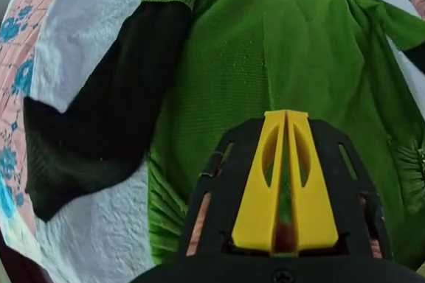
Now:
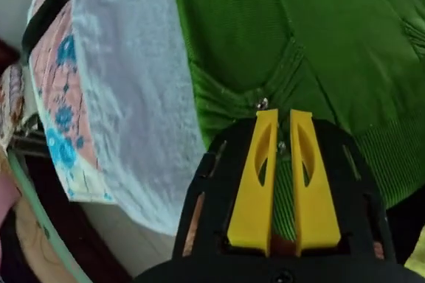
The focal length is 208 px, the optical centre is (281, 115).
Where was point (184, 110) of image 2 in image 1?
[134, 215]
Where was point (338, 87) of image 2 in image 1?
hidden
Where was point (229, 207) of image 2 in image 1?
on the gripper
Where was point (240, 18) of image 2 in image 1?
[219, 116]
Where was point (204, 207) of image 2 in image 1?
on the gripper
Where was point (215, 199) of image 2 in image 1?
on the gripper
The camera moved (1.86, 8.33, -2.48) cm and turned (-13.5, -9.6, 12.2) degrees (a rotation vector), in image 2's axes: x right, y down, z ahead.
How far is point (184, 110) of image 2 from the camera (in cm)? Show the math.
Match in image 1: (134, 215)
Lens distortion: too large to triangulate
Depth ≈ 21.9 cm
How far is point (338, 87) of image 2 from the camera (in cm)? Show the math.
Match in image 1: hidden, so can't triangulate
Depth ≈ 24.5 cm
